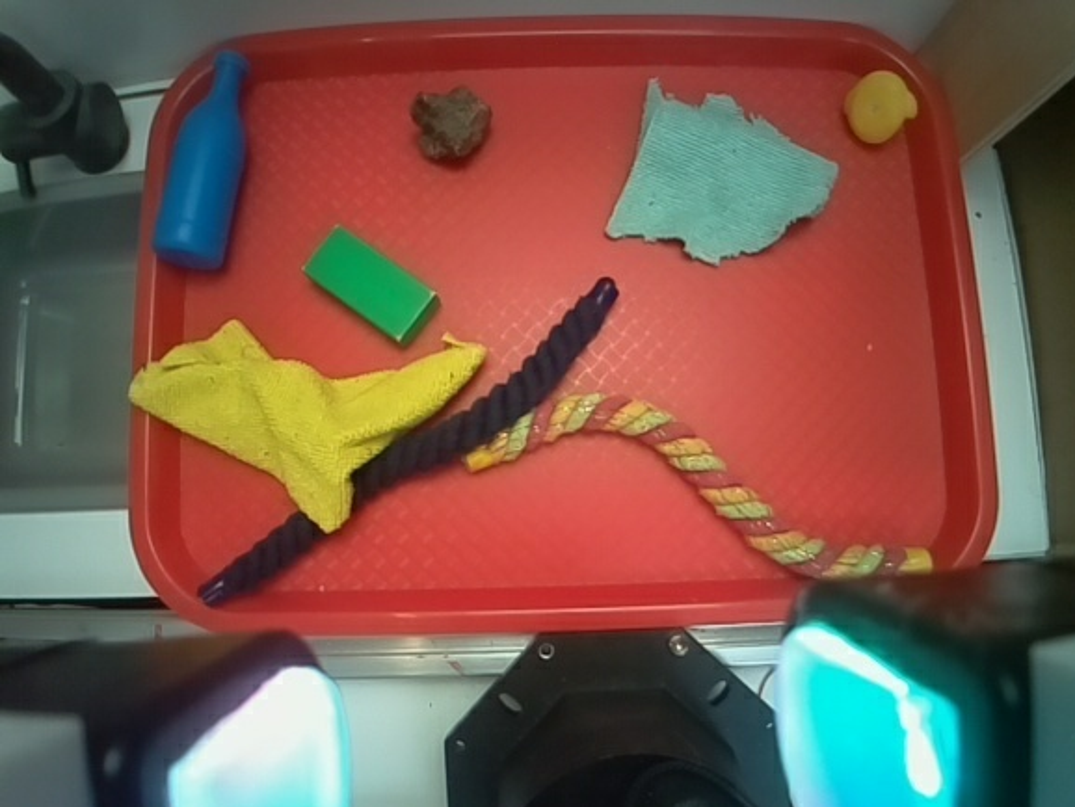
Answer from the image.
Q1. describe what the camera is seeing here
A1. A red tray holds a mix of items: a blue bottle-shaped object, a brown lump, a torn piece of light teal fabric, a small yellow object, a green block, a yellow cloth and two twisted ropes, one dark purple and one multicoloured. The yellow cloth lies partly over the dark rope. Dark gripper parts with bright bluish tips show at the bottom, and there's a sink with a black faucet on the left.

Q2. How broad is the yellow toy at x=882, y=106 (millimetres)?
A2. Approximately 37 mm.

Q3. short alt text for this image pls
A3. Assorted objects on a red tray

